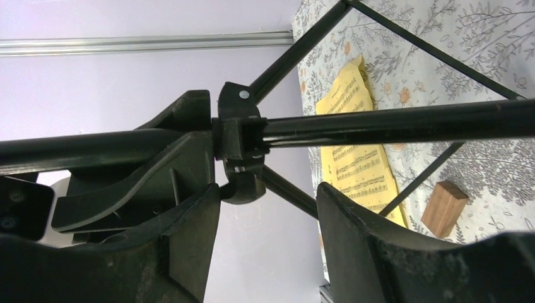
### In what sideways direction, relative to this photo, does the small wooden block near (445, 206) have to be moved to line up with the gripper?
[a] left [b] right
a

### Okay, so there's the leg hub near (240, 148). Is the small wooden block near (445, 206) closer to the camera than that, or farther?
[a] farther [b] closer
a

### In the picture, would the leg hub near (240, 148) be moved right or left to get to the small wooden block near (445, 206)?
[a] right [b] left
a

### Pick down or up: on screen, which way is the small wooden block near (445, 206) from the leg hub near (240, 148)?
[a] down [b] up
a

